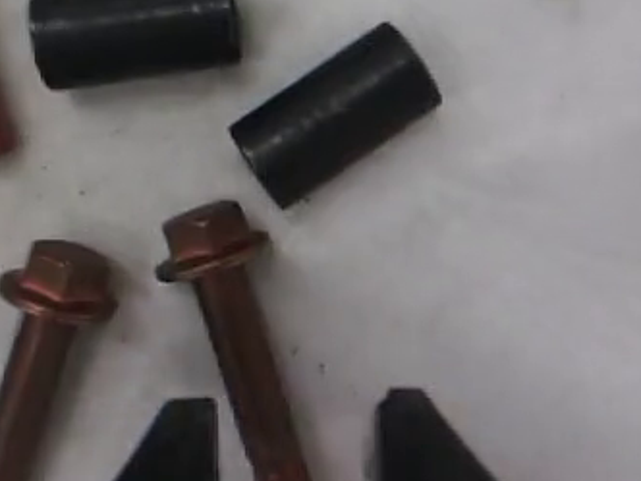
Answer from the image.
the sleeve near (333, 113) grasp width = 16mm.
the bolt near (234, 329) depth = 156mm.
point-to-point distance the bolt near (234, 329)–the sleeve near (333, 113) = 39mm.
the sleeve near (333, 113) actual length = 32mm.
